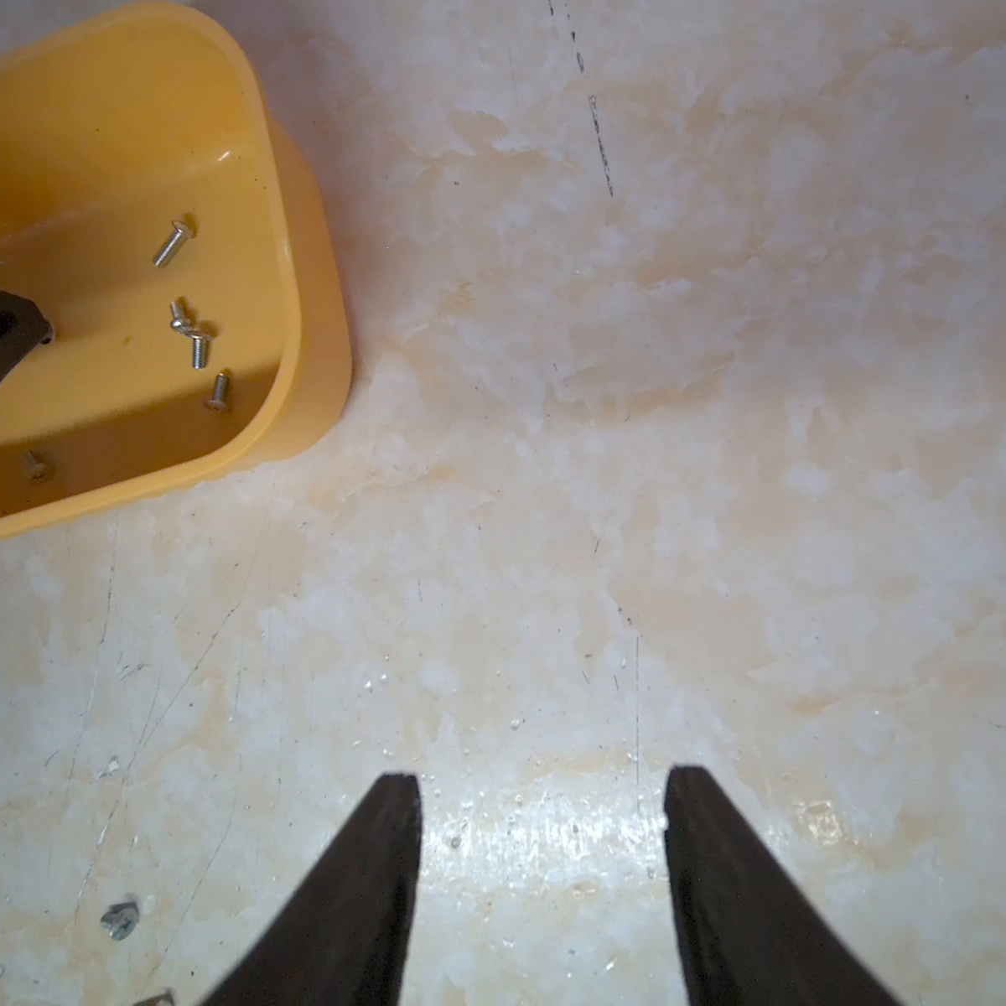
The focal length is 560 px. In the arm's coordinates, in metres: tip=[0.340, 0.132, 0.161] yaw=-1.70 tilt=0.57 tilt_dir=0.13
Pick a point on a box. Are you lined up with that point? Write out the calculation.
Box: pixel (318, 349)
Where the gripper would land: (590, 652)
Offset right in the picture ≈ -0.098 m
Offset up in the picture ≈ 0.110 m
Picture right, in the arm's axes = (cos(yaw), sin(yaw)) = (cos(-1.70), sin(-1.70)) = (-0.129, -0.992)
Picture up, in the arm's axes = (-sin(yaw), cos(yaw)) = (0.992, -0.129)
Move = offset right × picture right + offset up × picture up = -0.098 × (-0.129, -0.992) + 0.110 × (0.992, -0.129) = (0.122, 0.083) m
Target = tip + move = (0.340, 0.132) + (0.122, 0.083) = (0.462, 0.215) m
Length of the move = √(0.122² + 0.083²) = 0.148 m
Lined up (within 0.02 m)? 0.148 ≥ 0.02, so no
